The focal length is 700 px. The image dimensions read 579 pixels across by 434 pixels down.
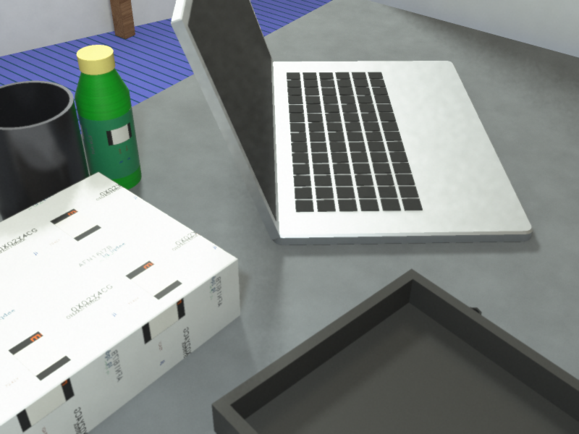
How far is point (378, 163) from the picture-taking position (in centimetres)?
67.3

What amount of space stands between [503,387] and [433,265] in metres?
0.129

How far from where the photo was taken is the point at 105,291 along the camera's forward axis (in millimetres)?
468

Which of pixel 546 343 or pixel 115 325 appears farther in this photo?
pixel 546 343

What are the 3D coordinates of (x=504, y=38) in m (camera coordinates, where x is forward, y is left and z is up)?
(0.928, -0.283, 0.235)

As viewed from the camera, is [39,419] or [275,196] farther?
[275,196]

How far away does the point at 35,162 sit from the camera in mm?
551

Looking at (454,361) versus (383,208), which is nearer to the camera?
(454,361)

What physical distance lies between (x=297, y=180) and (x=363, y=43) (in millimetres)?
340

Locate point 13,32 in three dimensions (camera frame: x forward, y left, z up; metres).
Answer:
(2.690, 1.053, 0.703)

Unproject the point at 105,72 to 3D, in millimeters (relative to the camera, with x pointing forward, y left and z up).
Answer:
(589, 154, 121)

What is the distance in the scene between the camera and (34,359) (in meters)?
0.422

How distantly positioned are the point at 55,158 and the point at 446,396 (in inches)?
13.62

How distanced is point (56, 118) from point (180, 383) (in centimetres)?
22.6

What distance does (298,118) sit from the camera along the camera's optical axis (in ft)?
2.414

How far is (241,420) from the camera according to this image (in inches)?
16.71

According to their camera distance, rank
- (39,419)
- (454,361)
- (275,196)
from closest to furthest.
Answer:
(39,419) → (454,361) → (275,196)

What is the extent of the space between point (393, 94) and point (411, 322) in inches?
13.25

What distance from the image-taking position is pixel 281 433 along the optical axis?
1.464 ft

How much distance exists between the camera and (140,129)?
2.426ft

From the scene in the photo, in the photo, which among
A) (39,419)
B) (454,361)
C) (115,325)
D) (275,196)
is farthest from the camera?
(275,196)

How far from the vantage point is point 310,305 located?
540 millimetres

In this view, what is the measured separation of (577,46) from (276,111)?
43.5cm
